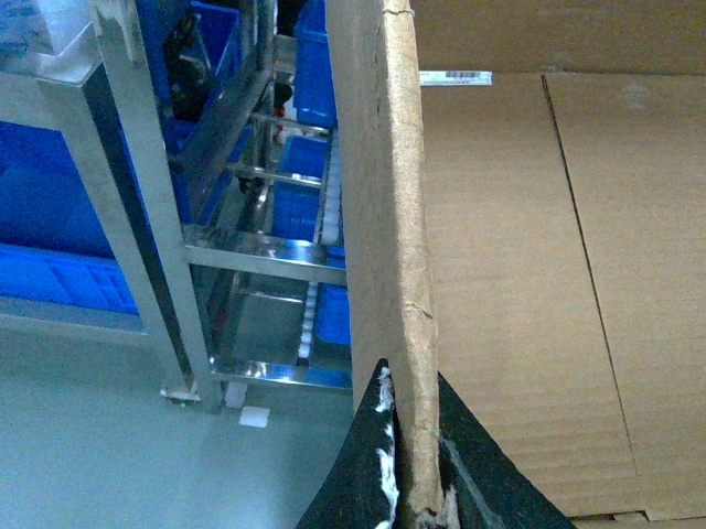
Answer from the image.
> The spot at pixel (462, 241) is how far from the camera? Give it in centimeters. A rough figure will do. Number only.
28
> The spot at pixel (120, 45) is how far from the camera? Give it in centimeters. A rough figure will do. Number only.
34
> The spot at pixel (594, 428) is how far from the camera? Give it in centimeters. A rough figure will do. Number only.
25
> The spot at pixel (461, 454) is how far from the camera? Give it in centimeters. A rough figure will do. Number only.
7
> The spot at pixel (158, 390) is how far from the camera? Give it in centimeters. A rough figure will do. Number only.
103
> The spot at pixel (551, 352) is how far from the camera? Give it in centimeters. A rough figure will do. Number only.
26
